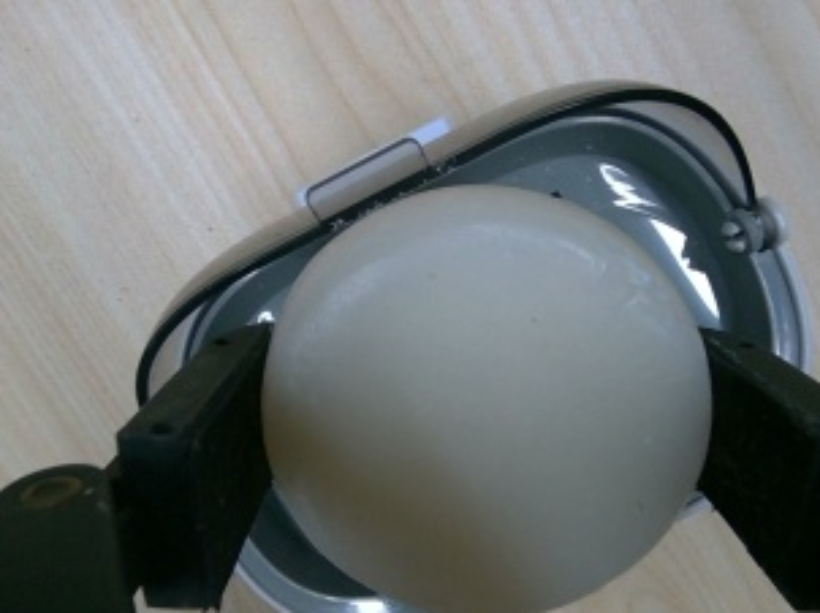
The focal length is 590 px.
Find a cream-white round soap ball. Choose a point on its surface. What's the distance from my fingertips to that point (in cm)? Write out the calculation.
Where the fingertips would meet: pixel (472, 359), depth ~ 11.2 cm
Cream-white round soap ball: pixel (487, 378), depth ~ 7.6 cm
Forward = object depth - fingertip depth = 7.6 - 11.2 = -3.6 cm
Right of the fingertips ~ -0.1 cm
Down from the fingertips ~ 0.0 cm
Straight-line distance = sqrt(forward**2 + right**2 + down**2) = sqrt((-3.6)**2 + (-0.1)**2 + 0.0**2) = 3.6 cm
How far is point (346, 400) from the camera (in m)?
0.079
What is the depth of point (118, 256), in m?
0.162
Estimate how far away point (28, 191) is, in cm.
15.8
